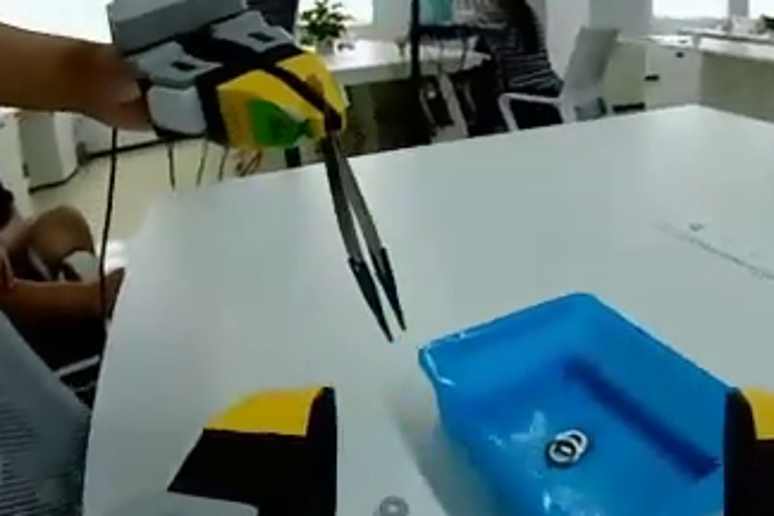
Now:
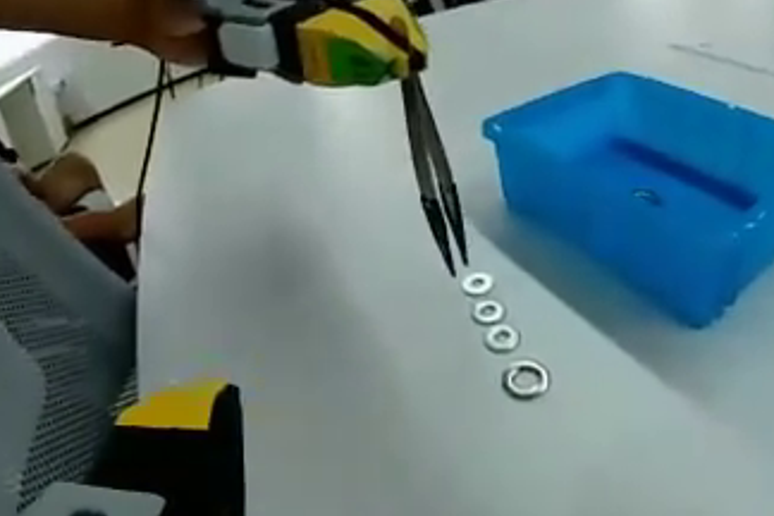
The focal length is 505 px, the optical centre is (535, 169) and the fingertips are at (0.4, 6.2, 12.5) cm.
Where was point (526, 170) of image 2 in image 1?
[454, 409]
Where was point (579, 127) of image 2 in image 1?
[530, 351]
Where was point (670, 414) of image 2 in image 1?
out of view
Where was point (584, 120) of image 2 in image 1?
[536, 344]
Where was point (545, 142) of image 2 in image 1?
[486, 373]
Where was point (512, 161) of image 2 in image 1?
[443, 394]
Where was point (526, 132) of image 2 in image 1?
[467, 363]
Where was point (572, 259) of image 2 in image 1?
[489, 499]
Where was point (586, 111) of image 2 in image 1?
[540, 334]
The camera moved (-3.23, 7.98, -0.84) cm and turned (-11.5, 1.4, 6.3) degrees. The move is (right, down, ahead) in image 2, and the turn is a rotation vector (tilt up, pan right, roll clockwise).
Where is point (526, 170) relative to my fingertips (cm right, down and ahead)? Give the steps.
In image 1: (454, 409)
Lens distortion: too large to triangulate
Depth by eye ≈ 27.3 cm
Right of the camera = (x - centre x) * depth / focal length = (526 - 535) * 27.3 / 505 = -0.5 cm
Down from the camera = (y - centre y) * depth / focal length = (170 - 169) * 27.3 / 505 = 0.1 cm
From the fingertips = (right, down, depth) - fingertips = (-0.5, 0.1, 27.3) - (0.4, 6.2, 12.5) = (-0.9, -6.1, 14.8) cm
If I closed now, would that point be between the fingertips? no
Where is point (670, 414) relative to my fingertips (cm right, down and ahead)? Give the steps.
In image 1: out of view, so can't triangulate
Depth by eye ≈ 17.1 cm
Right of the camera ≈ 5.1 cm
Down from the camera ≈ 9.3 cm
From the fingertips = (right, down, depth) - fingertips = (5.1, 9.3, 17.1) - (0.4, 6.2, 12.5) = (4.7, 3.1, 4.6) cm
If I closed now, would that point be between the fingertips? no
